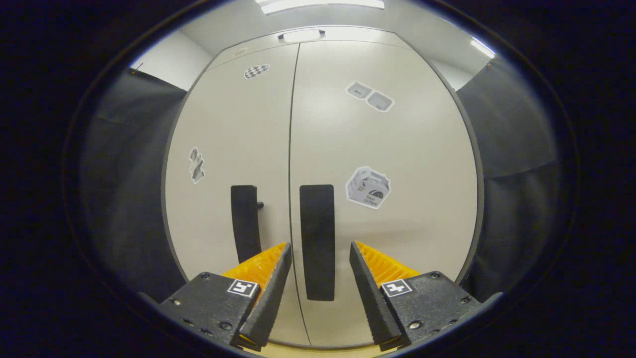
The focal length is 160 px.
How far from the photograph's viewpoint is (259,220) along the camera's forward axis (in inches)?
6.88

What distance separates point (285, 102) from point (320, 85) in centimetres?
5.6

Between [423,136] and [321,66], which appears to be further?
[321,66]

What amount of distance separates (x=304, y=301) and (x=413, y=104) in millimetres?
338

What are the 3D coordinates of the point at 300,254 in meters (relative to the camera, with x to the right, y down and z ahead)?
(-0.021, 0.094, 0.167)

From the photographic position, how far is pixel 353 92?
0.174m

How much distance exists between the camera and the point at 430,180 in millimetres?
152

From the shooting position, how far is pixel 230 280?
0.066 meters

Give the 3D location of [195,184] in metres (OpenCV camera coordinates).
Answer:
(-0.187, 0.003, 0.187)

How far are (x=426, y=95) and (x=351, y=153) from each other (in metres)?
0.165

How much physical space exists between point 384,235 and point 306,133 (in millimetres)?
157

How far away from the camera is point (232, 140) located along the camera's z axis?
187mm

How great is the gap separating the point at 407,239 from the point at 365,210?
66 mm

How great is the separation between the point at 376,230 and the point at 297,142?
14.2cm

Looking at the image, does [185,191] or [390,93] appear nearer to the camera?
[390,93]

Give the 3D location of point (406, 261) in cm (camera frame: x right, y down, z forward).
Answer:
(10.4, 10.7, 14.9)

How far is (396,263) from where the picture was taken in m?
0.094

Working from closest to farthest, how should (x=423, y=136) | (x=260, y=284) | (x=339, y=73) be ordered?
1. (x=260, y=284)
2. (x=423, y=136)
3. (x=339, y=73)

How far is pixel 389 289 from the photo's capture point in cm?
6.1

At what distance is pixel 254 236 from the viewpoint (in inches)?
5.63

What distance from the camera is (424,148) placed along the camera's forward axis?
0.156 metres

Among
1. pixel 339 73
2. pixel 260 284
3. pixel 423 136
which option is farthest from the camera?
pixel 339 73

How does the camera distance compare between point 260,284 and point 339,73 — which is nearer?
point 260,284
